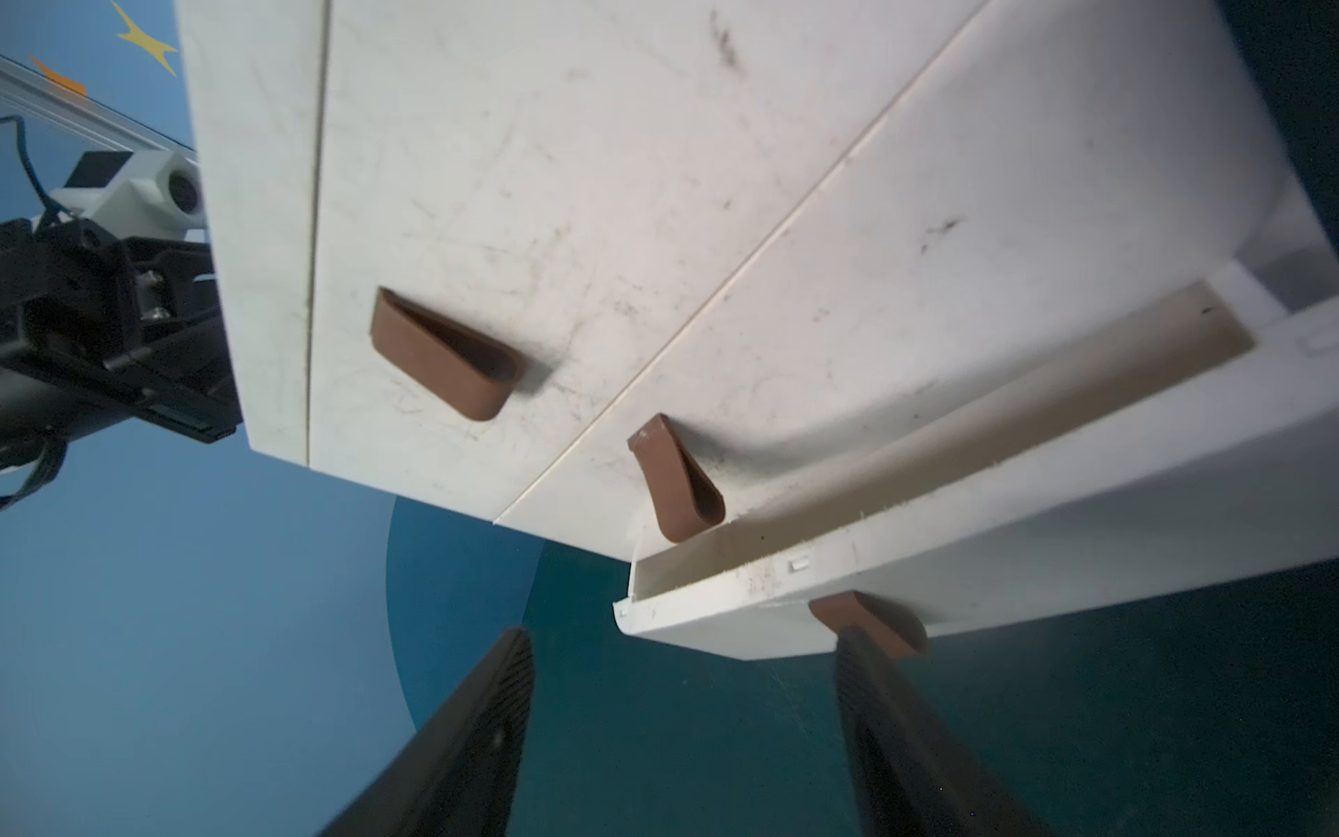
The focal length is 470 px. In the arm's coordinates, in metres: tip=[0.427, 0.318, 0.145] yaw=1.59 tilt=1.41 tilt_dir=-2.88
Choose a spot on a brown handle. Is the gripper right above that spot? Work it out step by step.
Brown handle: at (471, 370)
Going straight down, the gripper lands at: (1038, 766)
Gap right in the image: about -0.005 m
Gap up in the image: about 0.052 m
Image right, in the arm's axes = (cos(yaw), sin(yaw)) = (cos(1.59), sin(1.59)) = (-0.019, 1.000)
Image up, in the arm's axes = (-sin(yaw), cos(yaw)) = (-1.000, -0.019)
Move = gap right * image right + gap up * image up = -0.005 * (-0.019, 1.000) + 0.052 * (-1.000, -0.019) = (-0.052, -0.006) m
Goal = tip + move = (0.427, 0.318) + (-0.052, -0.006) = (0.375, 0.312) m
Length of the move = sqrt((-0.052)^2 + (-0.006)^2) = 0.052 m
Lined up (within 0.02 m)? 0.052 >= 0.02, so no
